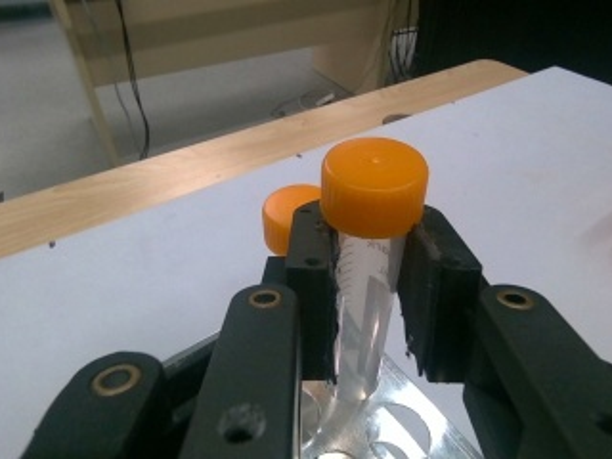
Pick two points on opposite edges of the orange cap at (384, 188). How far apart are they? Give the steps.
Actual span: about 2.2 cm
Edge pixels: (322, 188), (425, 188)
Span in the image = 425 - 322 = 103 px
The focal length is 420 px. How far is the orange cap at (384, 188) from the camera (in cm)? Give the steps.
Depth = focal length * actual span / span in the image = 420 * 2.2 / 103 = 9.0 cm
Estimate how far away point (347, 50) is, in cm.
194.9
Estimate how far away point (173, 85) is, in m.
2.093
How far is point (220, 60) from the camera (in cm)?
147.8
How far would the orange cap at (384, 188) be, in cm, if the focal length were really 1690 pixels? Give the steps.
Depth = focal length * actual span / span in the image = 1690 * 2.2 / 103 = 36.1 cm
